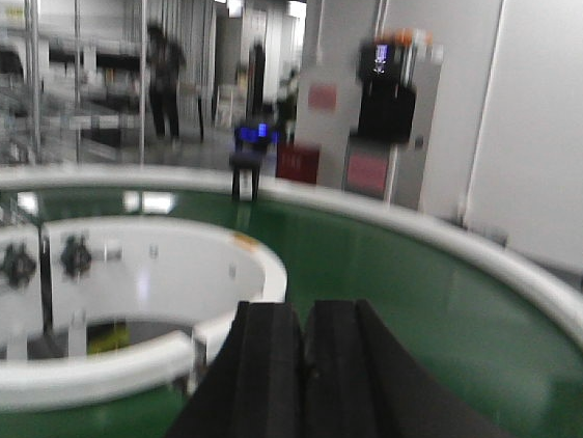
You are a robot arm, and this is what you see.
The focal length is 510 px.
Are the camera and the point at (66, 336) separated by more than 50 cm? yep
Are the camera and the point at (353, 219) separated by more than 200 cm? nope
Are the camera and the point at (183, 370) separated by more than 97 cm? nope
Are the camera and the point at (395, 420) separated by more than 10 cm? nope
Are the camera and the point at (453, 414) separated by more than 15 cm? nope
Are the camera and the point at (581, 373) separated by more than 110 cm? nope
